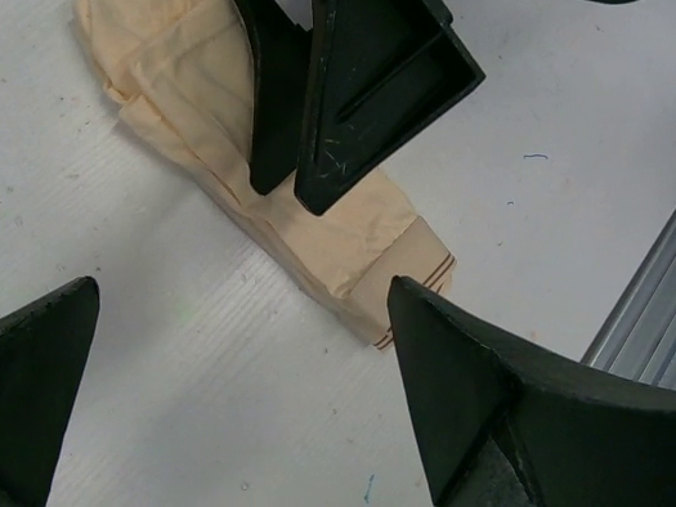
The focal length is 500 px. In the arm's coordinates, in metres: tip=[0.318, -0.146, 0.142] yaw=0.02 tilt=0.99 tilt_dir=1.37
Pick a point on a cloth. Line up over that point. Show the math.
Cloth: pixel (168, 50)
Where the gripper would land: (177, 272)
Offset right in the picture ≈ -0.010 m
Offset up in the picture ≈ 0.116 m
Picture right, in the arm's axes = (cos(yaw), sin(yaw)) = (cos(0.02), sin(0.02)) = (1.000, 0.020)
Picture up, in the arm's axes = (-sin(yaw), cos(yaw)) = (-0.020, 1.000)
Move = offset right · picture right + offset up · picture up = -0.010 · (1.000, 0.020) + 0.116 · (-0.020, 1.000) = (-0.012, 0.116) m
New position = tip + move = (0.318, -0.146) + (-0.012, 0.116) = (0.306, -0.030) m
Length of the move = √((-0.012)² + 0.116²) = 0.117 m
Lined up before moving (within 0.02 m)? 0.117 ≥ 0.02, so no
